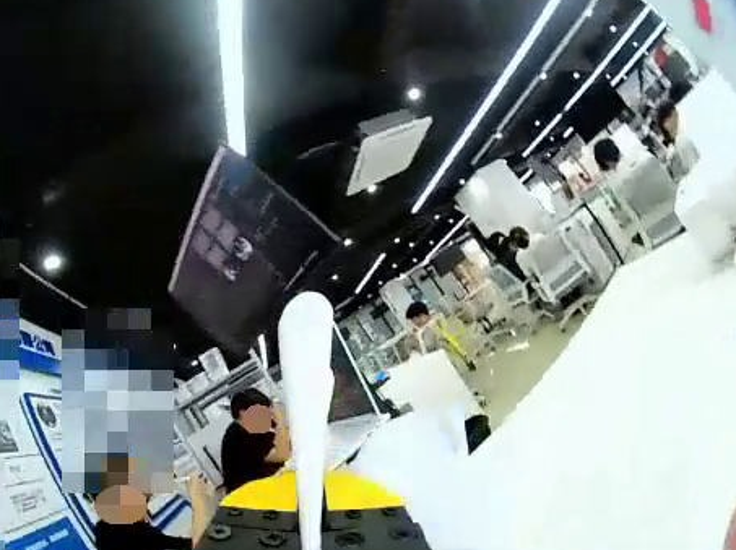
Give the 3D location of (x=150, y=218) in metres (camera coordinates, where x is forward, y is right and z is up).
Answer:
(2.371, -1.747, 0.524)

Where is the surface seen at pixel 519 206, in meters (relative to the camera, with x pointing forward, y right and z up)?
(5.614, 2.710, 1.260)

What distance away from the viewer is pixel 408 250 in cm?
569.4

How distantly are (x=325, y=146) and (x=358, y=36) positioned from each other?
1215 mm

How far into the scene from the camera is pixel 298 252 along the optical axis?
2.417 feet

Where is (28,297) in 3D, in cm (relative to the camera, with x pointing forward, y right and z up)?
(165.3, -257.6, -6.8)

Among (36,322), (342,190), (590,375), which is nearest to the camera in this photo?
(590,375)

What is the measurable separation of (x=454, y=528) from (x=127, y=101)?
235.8 centimetres

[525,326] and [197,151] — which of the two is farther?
[525,326]

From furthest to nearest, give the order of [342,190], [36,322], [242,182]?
[342,190] > [36,322] > [242,182]

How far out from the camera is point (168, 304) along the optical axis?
3501mm

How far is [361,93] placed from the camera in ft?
9.272

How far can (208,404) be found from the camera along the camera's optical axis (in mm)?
4545

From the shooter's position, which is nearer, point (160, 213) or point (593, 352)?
point (593, 352)

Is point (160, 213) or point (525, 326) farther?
point (525, 326)

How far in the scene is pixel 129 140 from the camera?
1.696 meters

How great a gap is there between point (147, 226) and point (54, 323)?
3.918ft

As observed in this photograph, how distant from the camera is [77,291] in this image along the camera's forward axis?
88.49 inches

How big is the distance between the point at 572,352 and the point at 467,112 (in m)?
4.280

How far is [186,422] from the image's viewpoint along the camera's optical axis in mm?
4039

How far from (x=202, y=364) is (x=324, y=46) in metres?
4.387

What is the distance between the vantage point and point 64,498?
36.31 inches

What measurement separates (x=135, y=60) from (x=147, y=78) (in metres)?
0.158
